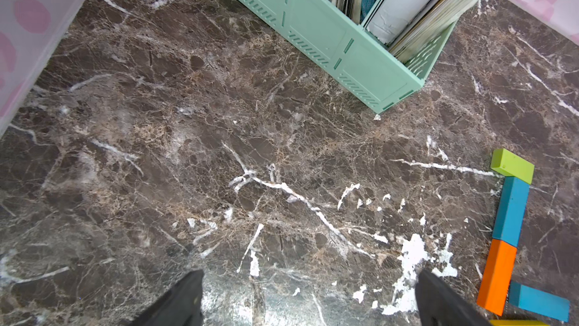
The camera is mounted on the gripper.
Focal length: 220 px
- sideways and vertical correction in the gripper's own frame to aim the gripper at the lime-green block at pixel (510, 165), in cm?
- To line the gripper up with the lime-green block at pixel (510, 165) in its own frame, it should move 29.5cm to the right and 6.7cm down.
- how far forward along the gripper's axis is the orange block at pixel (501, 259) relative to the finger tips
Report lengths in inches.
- 6.0in in the pointing direction.
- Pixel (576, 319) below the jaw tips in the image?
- Yes.
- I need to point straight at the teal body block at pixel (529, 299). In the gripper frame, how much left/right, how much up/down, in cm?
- The sideways and vertical offset from the gripper's axis to the teal body block at pixel (529, 299) is 30.5cm to the right and 21.2cm down.
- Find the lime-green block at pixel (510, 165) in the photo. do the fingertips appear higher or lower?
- The fingertips are lower in the photo.
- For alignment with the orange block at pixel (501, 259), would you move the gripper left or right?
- Should be right.
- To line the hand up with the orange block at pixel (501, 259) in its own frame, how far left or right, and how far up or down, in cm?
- The sideways and vertical offset from the gripper's axis to the orange block at pixel (501, 259) is 26.5cm to the right and 16.6cm down.
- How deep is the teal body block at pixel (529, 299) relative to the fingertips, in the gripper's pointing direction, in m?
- Around 0.130m forward.
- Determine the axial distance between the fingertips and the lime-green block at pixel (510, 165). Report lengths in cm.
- 22.5cm.
